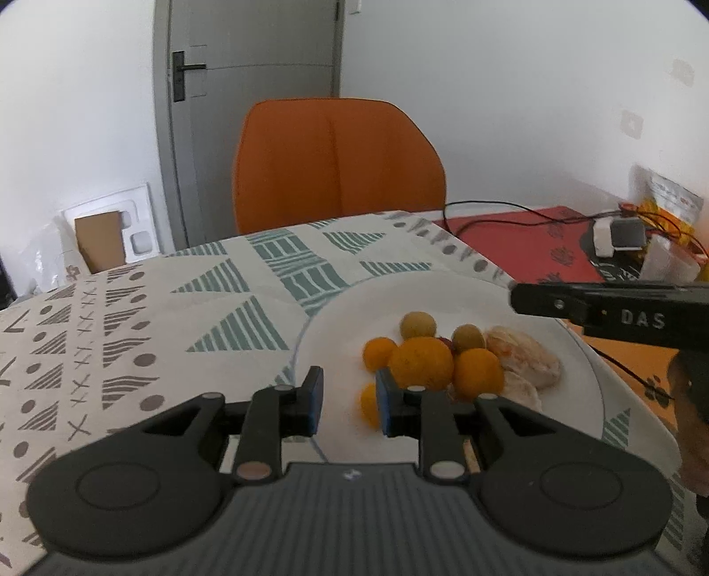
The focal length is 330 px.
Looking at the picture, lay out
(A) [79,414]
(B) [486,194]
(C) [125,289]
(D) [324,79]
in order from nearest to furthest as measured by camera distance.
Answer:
(A) [79,414]
(C) [125,289]
(B) [486,194]
(D) [324,79]

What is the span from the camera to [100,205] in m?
1.115

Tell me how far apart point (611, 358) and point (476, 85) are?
0.868 m

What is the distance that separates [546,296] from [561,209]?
60.3 centimetres

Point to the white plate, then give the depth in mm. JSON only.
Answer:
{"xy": [337, 319], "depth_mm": 224}

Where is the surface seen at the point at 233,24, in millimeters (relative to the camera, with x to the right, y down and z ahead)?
(-509, -1172, 990)

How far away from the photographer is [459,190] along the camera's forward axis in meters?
0.988

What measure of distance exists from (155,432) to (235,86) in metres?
1.532

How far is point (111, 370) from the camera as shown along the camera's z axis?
0.655 ft

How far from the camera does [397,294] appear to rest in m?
0.256

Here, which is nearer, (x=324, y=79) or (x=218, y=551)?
(x=218, y=551)

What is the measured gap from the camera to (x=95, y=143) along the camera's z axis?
3.197ft

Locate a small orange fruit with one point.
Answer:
[369, 406]

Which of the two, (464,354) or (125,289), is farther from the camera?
(125,289)

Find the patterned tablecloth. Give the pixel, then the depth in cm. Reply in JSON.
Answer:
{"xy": [133, 319], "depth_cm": 24.9}

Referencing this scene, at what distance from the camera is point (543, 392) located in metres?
0.198

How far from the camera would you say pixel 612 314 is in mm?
108

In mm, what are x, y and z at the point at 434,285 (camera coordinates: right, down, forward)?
(67, -9, 264)

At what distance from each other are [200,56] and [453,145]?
1.108 m

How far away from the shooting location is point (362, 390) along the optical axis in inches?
7.95
